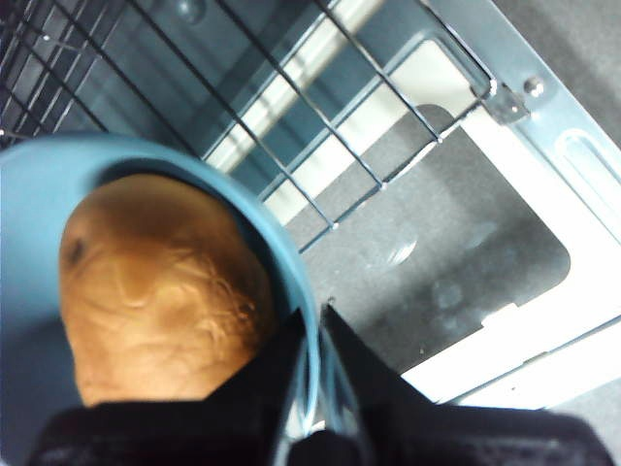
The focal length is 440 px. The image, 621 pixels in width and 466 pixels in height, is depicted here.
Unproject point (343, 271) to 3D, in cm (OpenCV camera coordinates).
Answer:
(1.5, 2.3, 25.2)

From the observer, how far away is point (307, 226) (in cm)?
24.5

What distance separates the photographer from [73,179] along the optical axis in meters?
0.14

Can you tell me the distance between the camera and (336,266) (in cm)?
25.2

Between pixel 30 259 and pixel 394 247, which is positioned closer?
pixel 30 259

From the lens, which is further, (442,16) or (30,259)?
(442,16)

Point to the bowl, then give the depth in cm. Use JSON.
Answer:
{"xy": [39, 194], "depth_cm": 14.1}

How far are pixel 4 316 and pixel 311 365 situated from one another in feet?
0.38

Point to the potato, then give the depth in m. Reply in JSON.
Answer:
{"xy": [160, 290], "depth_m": 0.115}

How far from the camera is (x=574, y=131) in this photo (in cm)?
18.7

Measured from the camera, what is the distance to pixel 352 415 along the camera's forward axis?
80mm

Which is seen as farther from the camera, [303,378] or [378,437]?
[303,378]

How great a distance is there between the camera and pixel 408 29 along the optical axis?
0.19 m

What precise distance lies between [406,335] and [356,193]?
0.09m

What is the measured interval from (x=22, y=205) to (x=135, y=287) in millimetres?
60

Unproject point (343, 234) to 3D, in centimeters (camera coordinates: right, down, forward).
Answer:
(1.4, 0.2, 24.5)

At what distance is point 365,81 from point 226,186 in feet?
0.35

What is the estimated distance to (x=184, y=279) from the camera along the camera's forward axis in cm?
11.8

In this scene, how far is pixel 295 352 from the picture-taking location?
0.10 meters
